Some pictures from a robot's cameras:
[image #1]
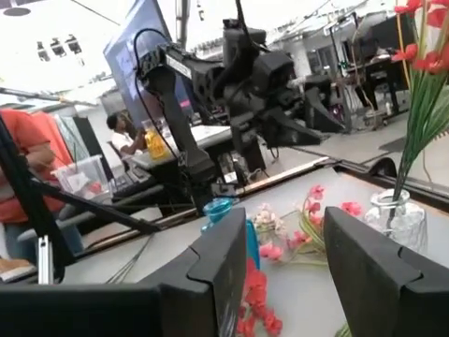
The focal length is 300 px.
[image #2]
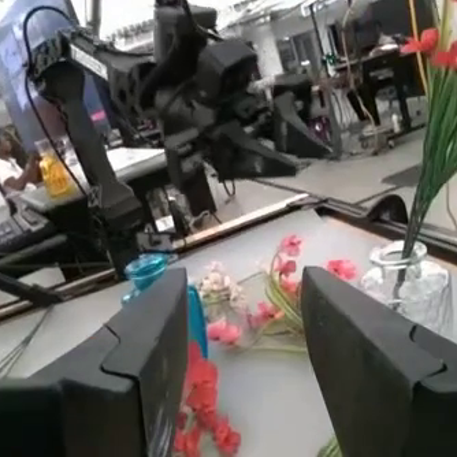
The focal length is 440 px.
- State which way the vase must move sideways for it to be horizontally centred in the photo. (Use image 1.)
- left
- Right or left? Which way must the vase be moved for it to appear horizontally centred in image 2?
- left
